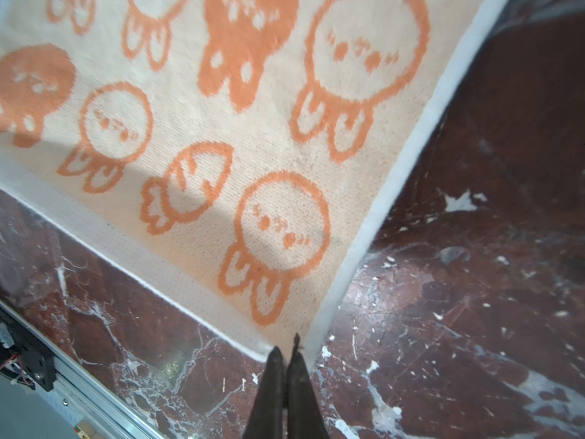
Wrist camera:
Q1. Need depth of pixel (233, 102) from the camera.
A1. Roughly 125 mm

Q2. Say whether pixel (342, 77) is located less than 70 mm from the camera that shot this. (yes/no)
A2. No

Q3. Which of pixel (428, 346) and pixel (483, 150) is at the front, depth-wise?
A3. Pixel (483, 150)

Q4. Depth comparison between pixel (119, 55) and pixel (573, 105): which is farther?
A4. Pixel (119, 55)

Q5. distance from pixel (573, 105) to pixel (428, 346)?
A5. Roughly 114 mm

